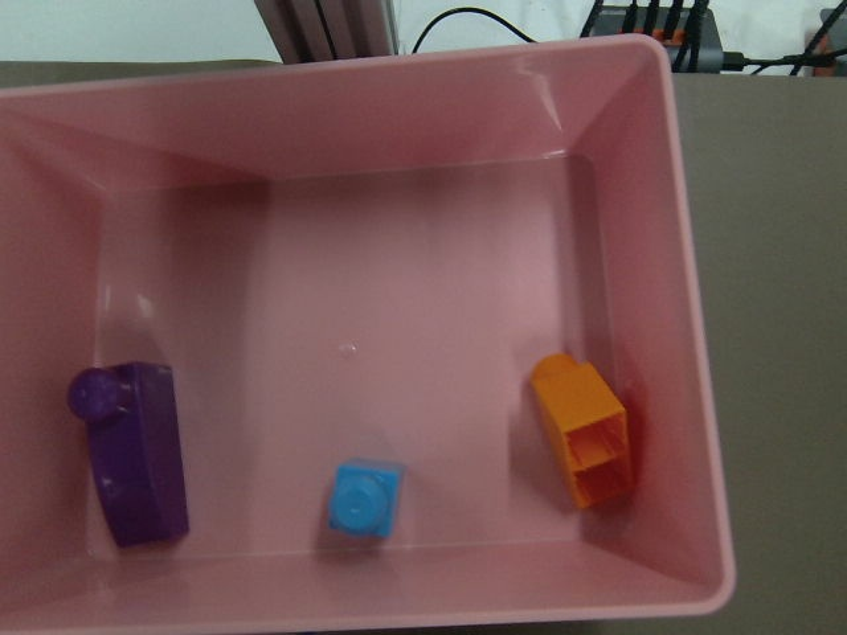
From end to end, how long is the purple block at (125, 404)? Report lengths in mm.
93 millimeters
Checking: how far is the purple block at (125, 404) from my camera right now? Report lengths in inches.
12.2 inches
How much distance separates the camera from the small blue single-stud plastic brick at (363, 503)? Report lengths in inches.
11.1 inches
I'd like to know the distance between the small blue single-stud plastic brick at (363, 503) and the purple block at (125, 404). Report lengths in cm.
13.4 centimeters
